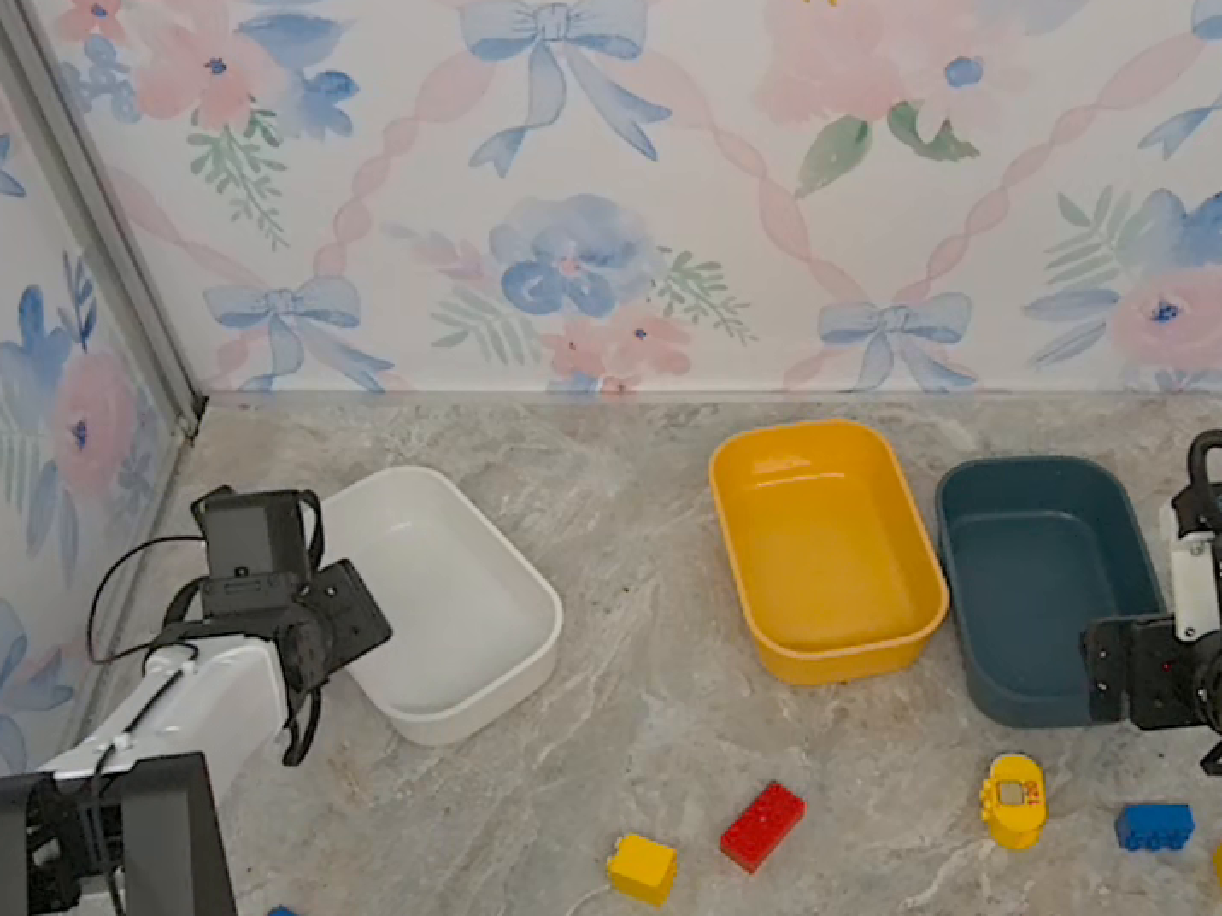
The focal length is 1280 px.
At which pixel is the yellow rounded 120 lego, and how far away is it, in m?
(1016, 783), 0.946 m
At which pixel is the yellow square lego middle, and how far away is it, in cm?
(640, 867), 90.9 cm
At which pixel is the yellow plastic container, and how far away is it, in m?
(834, 568), 1.092 m
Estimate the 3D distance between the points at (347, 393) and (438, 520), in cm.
24.1
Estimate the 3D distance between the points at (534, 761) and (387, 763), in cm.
11.4
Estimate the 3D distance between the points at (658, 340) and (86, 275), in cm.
50.4
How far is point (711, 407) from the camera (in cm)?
122.8
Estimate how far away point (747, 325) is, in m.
1.207
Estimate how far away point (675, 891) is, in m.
0.924
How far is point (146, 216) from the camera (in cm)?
110.7
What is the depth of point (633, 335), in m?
1.215
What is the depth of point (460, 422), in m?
1.218
